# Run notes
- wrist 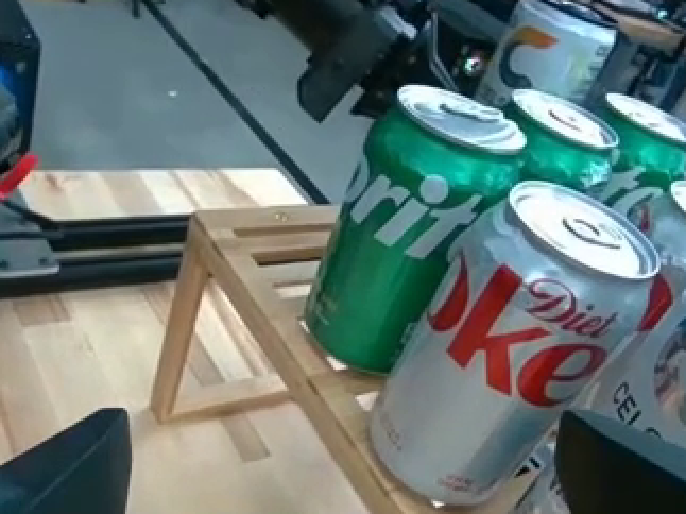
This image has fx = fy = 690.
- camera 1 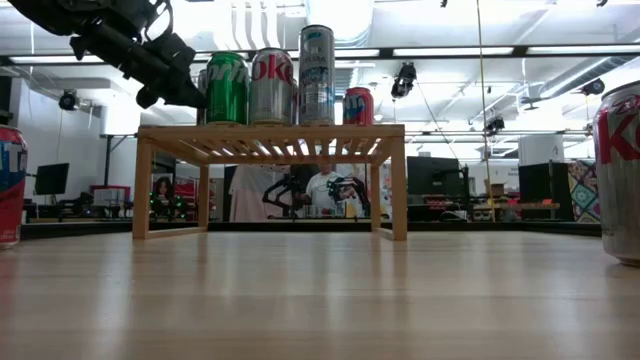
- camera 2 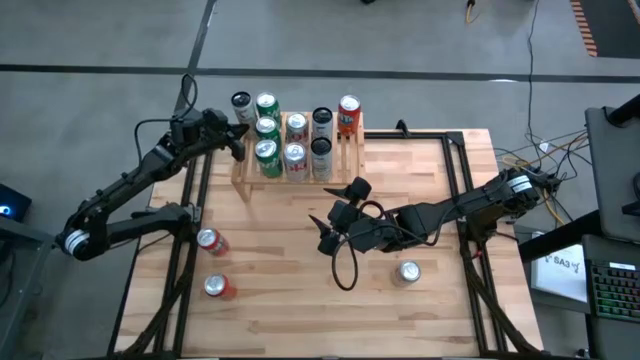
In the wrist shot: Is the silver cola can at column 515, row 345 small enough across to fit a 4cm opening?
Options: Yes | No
No

